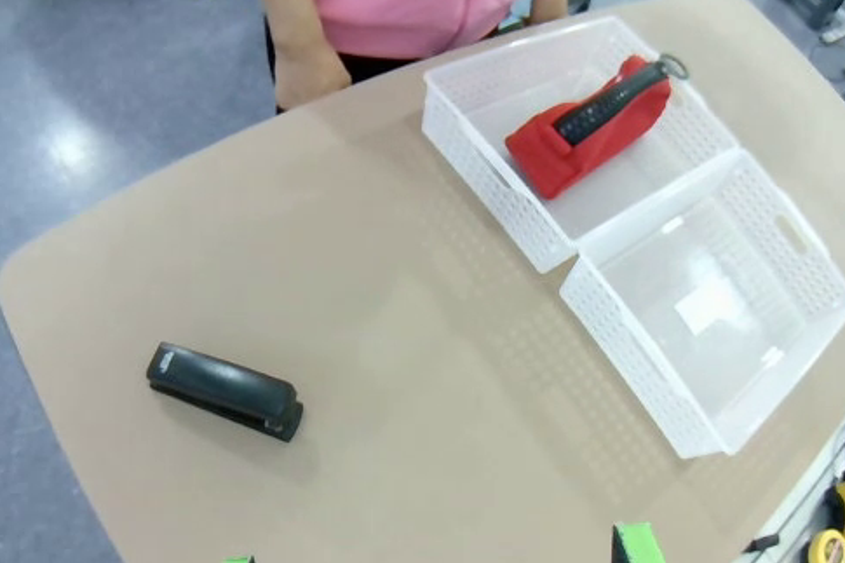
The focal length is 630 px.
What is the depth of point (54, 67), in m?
1.648
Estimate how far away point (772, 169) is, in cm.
68.9
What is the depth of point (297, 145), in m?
0.572
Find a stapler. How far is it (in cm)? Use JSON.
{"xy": [225, 391], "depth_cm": 43.3}
